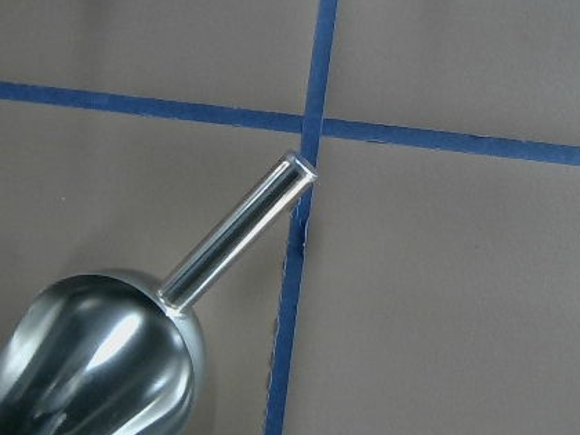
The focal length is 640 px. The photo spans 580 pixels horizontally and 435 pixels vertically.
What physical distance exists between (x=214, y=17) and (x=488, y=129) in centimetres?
16.3

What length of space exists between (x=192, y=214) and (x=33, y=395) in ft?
0.394

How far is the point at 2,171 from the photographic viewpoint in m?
0.373

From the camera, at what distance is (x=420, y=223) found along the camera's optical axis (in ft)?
1.120

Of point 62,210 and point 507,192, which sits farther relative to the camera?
point 62,210

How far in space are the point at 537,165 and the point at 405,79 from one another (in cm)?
8.4

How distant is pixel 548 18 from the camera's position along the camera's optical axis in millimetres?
327

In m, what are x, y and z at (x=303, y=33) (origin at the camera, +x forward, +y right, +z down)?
(0.346, 0.007, -0.101)

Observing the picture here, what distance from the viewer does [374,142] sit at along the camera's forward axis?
13.52 inches

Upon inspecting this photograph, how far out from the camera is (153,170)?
36.1cm

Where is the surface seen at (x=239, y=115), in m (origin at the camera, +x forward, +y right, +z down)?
(0.353, -0.028, -0.057)

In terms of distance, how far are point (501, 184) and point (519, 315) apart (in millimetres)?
70

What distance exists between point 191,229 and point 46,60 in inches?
5.03

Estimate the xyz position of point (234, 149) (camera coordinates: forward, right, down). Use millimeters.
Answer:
(354, -31, -38)

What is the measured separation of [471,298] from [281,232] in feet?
0.356

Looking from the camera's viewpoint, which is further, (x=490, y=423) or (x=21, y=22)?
(x=21, y=22)

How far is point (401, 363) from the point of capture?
34.6cm

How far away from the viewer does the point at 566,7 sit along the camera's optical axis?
32.5cm

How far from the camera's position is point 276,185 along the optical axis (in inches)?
11.61

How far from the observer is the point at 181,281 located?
0.312m
